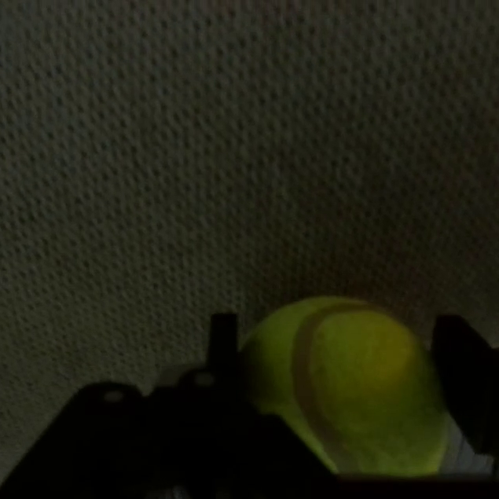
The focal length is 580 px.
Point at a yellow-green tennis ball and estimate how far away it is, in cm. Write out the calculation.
Position in the image: (336, 362)
Edge pixels: (269, 316), (441, 459)
Span in the image = √((441 - 269)² + (459 - 316)²) = 224 px
Actual span ≈ 5.6 cm
Distance from the camera = focal length × actual span / span in the image = 580 × 5.6 / 224 = 14.5 cm
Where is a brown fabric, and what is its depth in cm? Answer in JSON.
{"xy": [32, 179], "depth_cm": 15.6}
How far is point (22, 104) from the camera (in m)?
0.148
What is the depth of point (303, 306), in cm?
15.7
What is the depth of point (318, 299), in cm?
16.0
